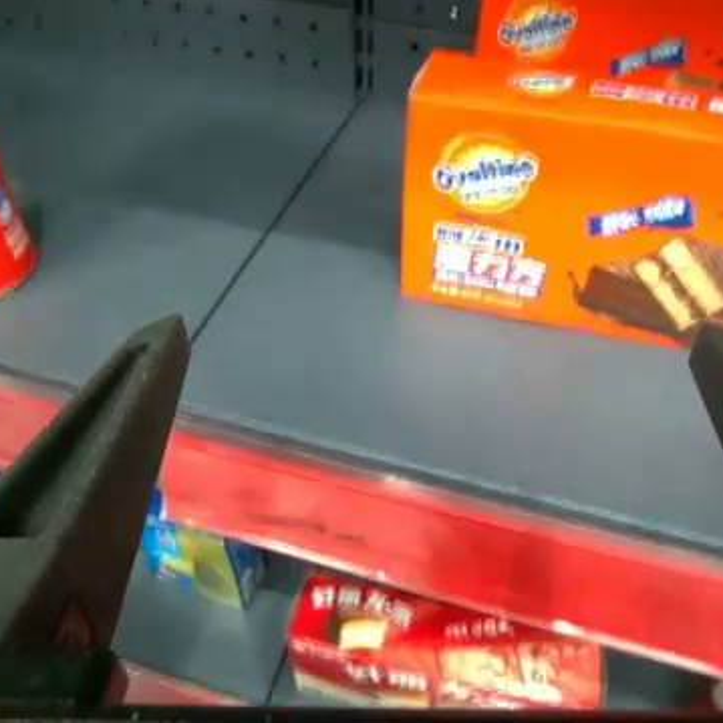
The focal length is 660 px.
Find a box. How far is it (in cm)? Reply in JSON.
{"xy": [655, 200], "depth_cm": 24.6}
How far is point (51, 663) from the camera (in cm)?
6.3
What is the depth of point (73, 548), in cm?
7.9
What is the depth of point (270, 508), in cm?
26.2
